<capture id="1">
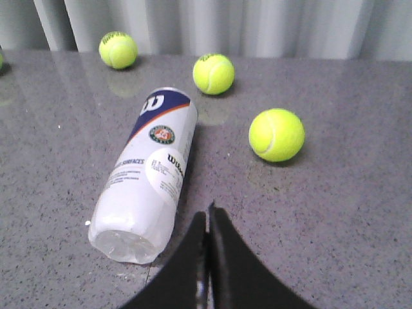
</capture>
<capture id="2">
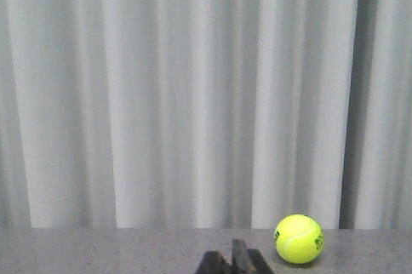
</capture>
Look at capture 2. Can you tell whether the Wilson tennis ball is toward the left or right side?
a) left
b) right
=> b
